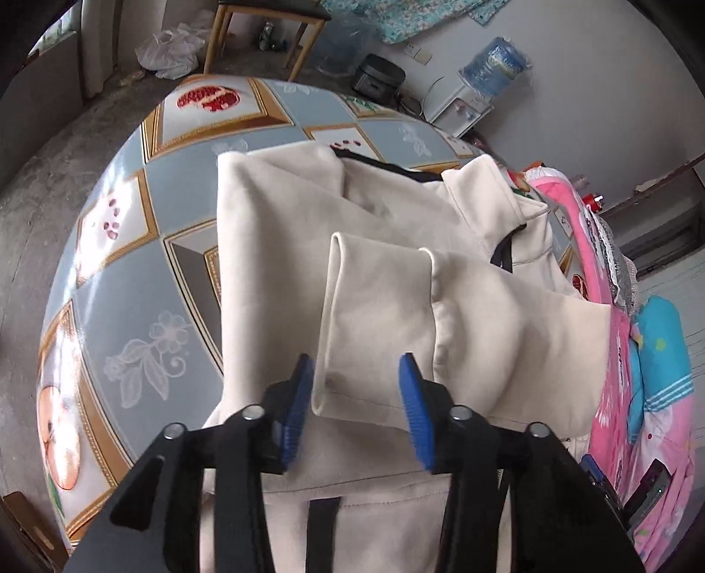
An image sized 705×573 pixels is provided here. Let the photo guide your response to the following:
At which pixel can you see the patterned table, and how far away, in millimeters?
(131,273), 117 millimeters

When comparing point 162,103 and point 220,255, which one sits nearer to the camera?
point 220,255

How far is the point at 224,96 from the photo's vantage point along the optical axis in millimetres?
183

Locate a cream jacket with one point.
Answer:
[378,211]

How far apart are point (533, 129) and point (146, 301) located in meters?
2.232

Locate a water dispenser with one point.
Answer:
(493, 66)

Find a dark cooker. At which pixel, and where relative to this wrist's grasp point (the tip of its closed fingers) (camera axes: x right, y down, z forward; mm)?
[378,76], offset (126, -1084, 848)

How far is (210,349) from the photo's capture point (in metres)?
0.128

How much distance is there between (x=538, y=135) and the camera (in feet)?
4.547

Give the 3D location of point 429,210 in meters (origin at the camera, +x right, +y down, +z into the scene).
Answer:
(0.070, -0.078, 0.231)

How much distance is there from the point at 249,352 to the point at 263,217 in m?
0.076

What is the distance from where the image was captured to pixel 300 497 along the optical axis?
10.7 centimetres

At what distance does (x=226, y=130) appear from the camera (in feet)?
0.566

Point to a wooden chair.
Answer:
[273,7]

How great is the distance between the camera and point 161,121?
0.502ft

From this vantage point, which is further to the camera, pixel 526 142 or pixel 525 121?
pixel 526 142

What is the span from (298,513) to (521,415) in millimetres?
190

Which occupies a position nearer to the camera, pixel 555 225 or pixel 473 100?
pixel 555 225

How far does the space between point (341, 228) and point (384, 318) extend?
0.211 ft

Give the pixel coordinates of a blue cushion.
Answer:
(661,352)

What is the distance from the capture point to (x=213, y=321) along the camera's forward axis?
5.24 inches

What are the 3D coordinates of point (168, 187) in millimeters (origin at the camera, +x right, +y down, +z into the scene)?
(-123, -73, 140)

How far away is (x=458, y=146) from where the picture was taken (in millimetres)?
329
